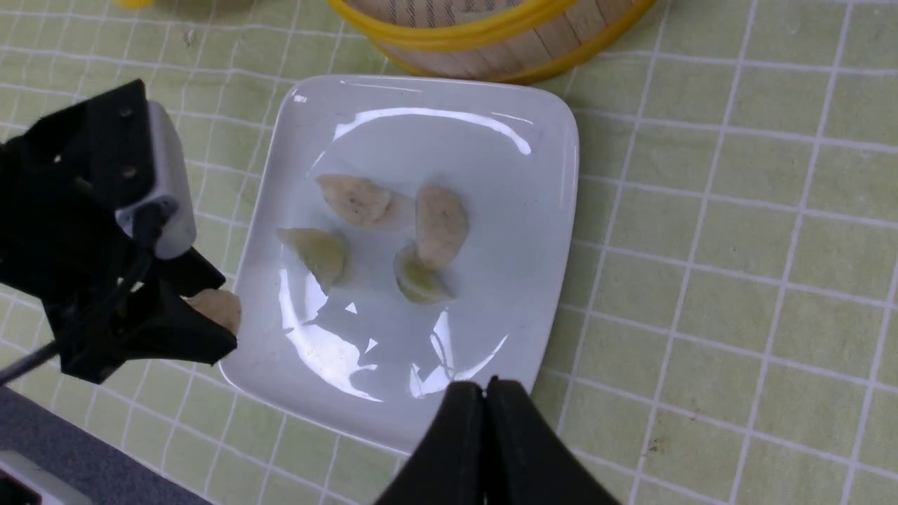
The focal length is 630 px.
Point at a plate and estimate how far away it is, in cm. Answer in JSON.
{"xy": [533, 175], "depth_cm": 39.4}
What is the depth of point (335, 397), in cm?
42.8
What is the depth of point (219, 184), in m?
0.51
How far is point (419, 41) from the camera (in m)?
0.38
